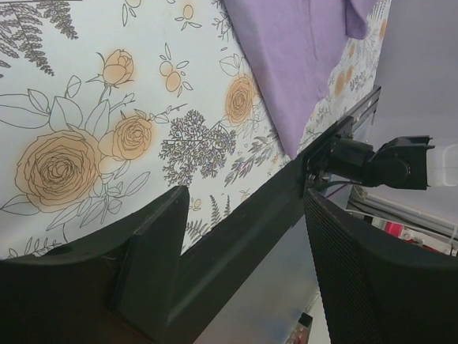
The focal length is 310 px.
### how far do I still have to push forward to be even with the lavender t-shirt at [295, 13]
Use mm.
203 mm forward.

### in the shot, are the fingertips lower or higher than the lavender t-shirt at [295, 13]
Lower.

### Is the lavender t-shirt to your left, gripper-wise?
No.

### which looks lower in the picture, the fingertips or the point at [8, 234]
The point at [8, 234].

